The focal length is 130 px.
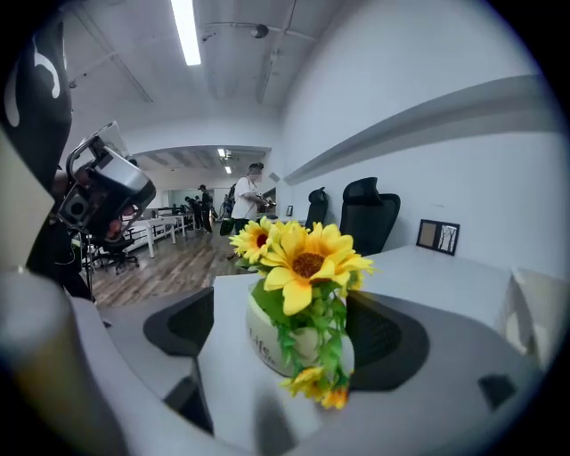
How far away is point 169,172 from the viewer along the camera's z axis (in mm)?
3823

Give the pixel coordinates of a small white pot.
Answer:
[268, 335]

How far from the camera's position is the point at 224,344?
15.6cm

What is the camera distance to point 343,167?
115.1 cm

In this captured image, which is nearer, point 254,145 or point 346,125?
point 346,125

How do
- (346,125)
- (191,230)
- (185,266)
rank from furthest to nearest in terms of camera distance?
(191,230) > (185,266) > (346,125)

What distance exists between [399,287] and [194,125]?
326.4cm

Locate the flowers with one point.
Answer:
[306,257]

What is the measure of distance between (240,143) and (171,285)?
2543 mm

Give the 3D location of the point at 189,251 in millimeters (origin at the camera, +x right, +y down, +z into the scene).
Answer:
(-1937, 519, 2558)

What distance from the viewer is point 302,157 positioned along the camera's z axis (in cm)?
162.1

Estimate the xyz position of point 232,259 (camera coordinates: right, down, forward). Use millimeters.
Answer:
(-837, 580, 2320)

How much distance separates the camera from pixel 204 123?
195.3 cm

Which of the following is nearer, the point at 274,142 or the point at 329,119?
the point at 329,119

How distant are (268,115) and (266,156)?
2.880ft

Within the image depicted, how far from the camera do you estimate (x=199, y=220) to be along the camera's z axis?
4496 millimetres

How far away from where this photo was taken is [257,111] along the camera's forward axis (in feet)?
7.111

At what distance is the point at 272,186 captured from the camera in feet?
10.037

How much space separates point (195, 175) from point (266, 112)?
339.8 cm
